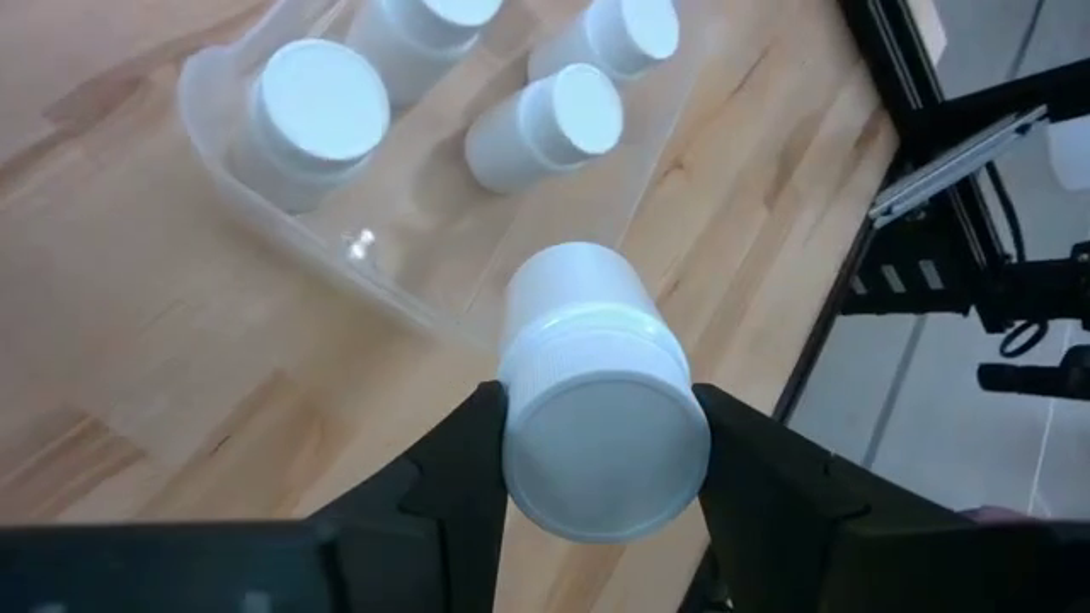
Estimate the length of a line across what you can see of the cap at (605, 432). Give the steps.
Physical size ≈ 3.7 cm
Endpoints: (603, 328), (608, 541)
Apparent size = √((608 − 603)² + (541 − 328)²) = 213 px
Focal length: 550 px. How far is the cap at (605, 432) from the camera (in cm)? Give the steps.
Distance from the camera = focal length × physical size ÷ apparent size = 550 × 3.7 ÷ 213 = 9.6 cm
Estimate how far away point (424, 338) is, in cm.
25.6
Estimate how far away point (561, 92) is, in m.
0.211
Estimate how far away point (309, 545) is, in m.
0.035
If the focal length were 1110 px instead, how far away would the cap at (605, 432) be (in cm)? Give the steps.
Distance from the camera = focal length × physical size ÷ apparent size = 1110 × 3.7 ÷ 213 = 19.3 cm
